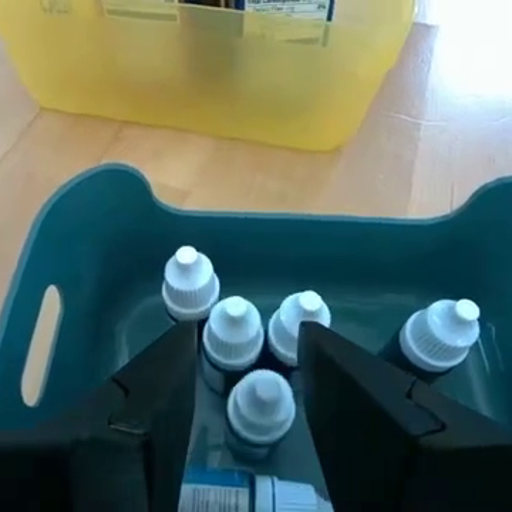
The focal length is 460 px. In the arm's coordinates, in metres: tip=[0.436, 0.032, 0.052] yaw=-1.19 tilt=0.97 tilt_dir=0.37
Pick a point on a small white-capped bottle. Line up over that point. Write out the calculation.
Small white-capped bottle: pixel (191, 289)
Spot straight below the gripper: (240, 369)
Gap right in the image: about -0.013 m
Gap up in the image: about 0.021 m
Image right, in the arm's axes = (cos(yaw), sin(yaw)) = (cos(-1.19), sin(-1.19)) = (0.372, -0.928)
Image up, in the arm's axes = (-sin(yaw), cos(yaw)) = (0.928, 0.372)
Move = gap right * image right + gap up * image up = -0.013 * (0.372, -0.928) + 0.021 * (0.928, 0.372) = (0.015, 0.020) m
New position = tip + move = (0.436, 0.032) + (0.015, 0.020) = (0.451, 0.052) m
Distance to move = sqrt(0.015^2 + 0.020^2) = 0.025 m
Lined up before moving (within 0.02 m)? 0.025 >= 0.02, so no
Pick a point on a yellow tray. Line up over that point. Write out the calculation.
Yellow tray: pixel (219, 71)
Spot straight below the gripper: (240, 369)
Gap right in the image: about -0.003 m
Gap up in the image: about 0.135 m
Image right, in the arm's axes = (cos(yaw), sin(yaw)) = (cos(-1.19), sin(-1.19)) = (0.372, -0.928)
Image up, in the arm's axes = (-sin(yaw), cos(yaw)) = (0.928, 0.372)
Move = gap right * image right + gap up * image up = -0.003 * (0.372, -0.928) + 0.135 * (0.928, 0.372) = (0.124, 0.053) m
New position = tip + move = (0.436, 0.032) + (0.124, 0.053) = (0.560, 0.085) m
Distance to move = sqrt(0.124^2 + 0.053^2) = 0.135 m
Lined up before moving (within 0.02 m)? 0.135 >= 0.02, so no
